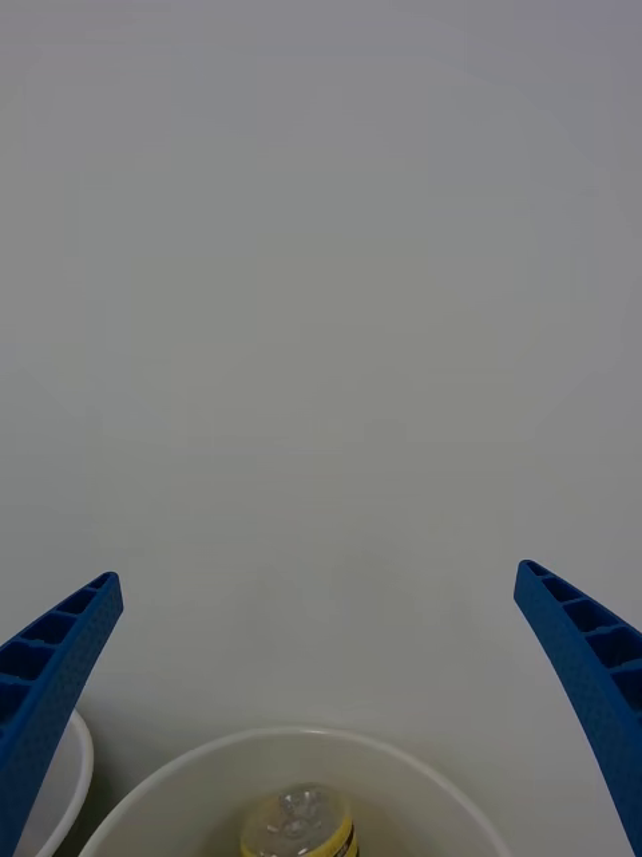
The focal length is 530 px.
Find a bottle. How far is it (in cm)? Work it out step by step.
Position in the image: (308, 820)
Opposite edges: (246, 820), (352, 820)
Span in the image = 352 − 246 = 106 px
Real span ≈ 6.0 cm
Depth = focal length × real span ÷ span in the image = 530 × 6.0 ÷ 106 = 30.0 cm
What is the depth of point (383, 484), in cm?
32.7
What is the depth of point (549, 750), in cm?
30.3
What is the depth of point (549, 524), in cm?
31.2
